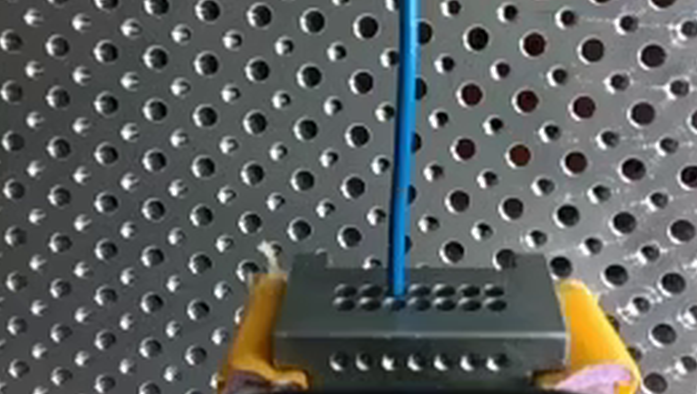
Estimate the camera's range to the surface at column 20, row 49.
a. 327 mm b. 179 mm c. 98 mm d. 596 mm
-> a. 327 mm
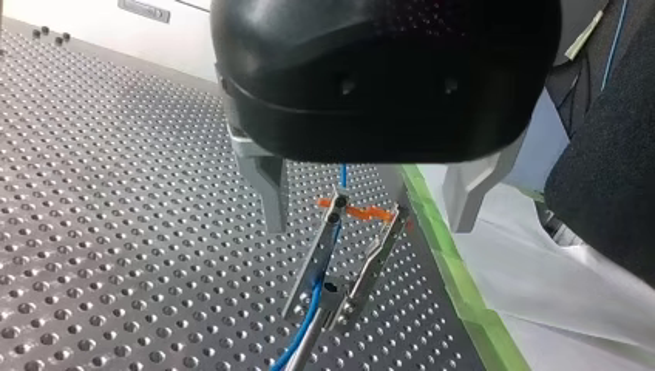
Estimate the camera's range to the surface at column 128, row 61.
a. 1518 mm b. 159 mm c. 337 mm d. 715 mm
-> d. 715 mm
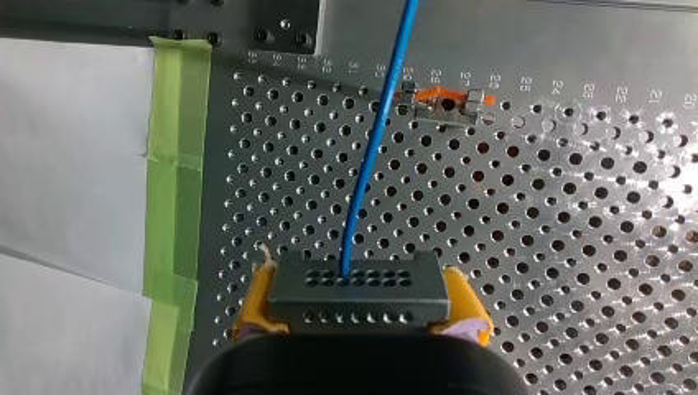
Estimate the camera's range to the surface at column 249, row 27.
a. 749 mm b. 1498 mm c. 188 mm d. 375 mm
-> d. 375 mm
